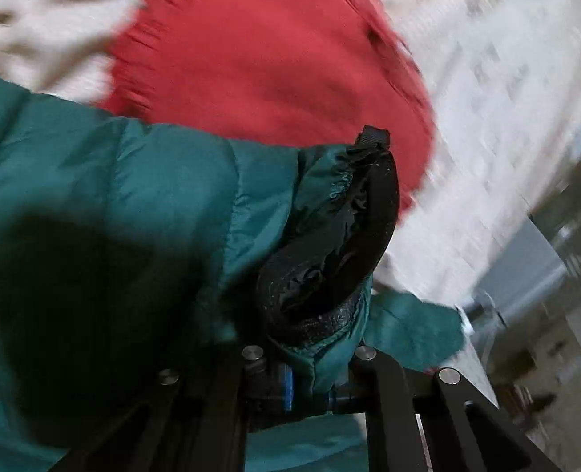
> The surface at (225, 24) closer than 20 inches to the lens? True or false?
true
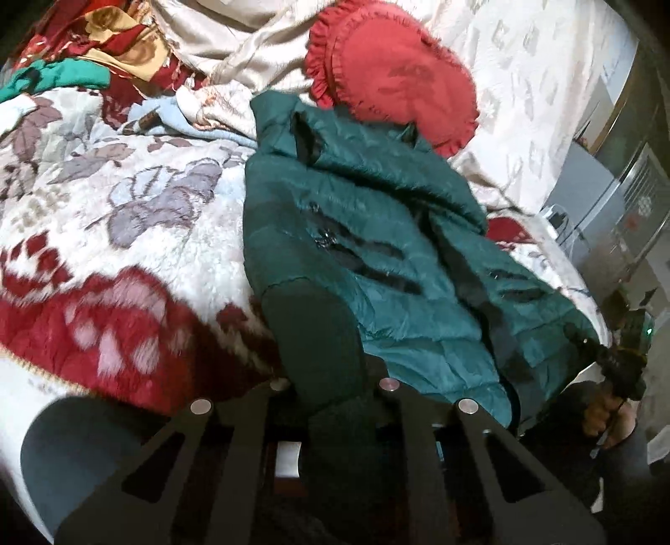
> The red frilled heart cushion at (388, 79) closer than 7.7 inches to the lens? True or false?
false
